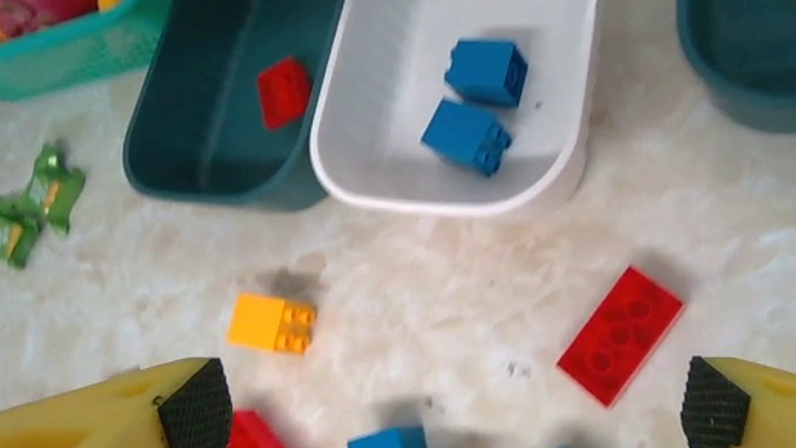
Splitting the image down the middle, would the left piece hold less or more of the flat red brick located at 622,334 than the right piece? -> Less.
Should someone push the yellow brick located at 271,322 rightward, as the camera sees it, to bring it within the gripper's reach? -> Yes.
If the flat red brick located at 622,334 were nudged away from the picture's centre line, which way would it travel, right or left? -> Right.
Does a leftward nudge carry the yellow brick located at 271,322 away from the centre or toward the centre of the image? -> Away from the centre.
